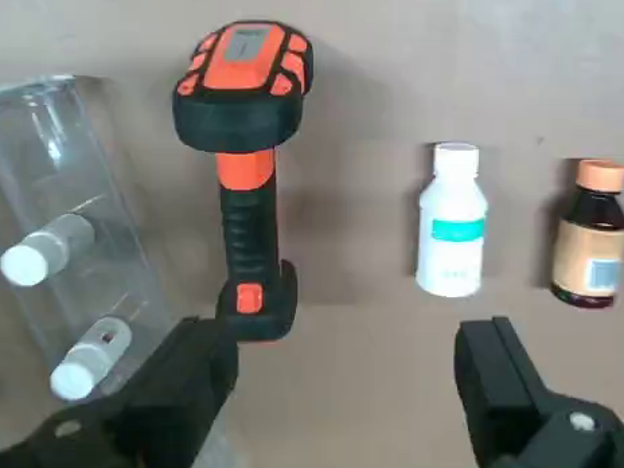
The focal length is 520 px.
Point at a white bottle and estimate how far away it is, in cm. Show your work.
Position in the image: (452, 202)
Edges: (449, 296), (456, 143)
Span in pixels = √((456 - 449)² + (296 - 143)²) = 153 px
Real span ≈ 10.2 cm
Depth = focal length × real span / span in pixels = 520 × 10.2 / 153 = 34.7 cm
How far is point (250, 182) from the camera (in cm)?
28.7
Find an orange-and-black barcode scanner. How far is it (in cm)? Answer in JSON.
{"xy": [240, 93], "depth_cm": 26.5}
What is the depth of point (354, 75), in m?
0.353
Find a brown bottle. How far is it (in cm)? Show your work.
Position in the image: (593, 229)
Edges: (580, 305), (604, 161)
Span in pixels = √((604 - 580)² + (305 - 161)²) = 146 px
Real span ≈ 10.1 cm
Depth = focal length × real span / span in pixels = 520 × 10.1 / 146 = 36.0 cm
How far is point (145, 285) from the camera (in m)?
0.386
